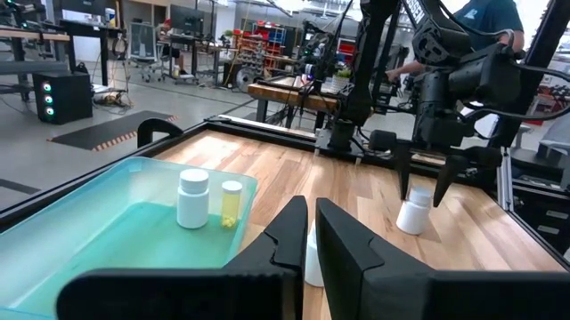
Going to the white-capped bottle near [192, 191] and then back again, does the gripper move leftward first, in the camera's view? Yes.
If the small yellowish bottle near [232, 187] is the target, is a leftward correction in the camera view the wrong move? No.
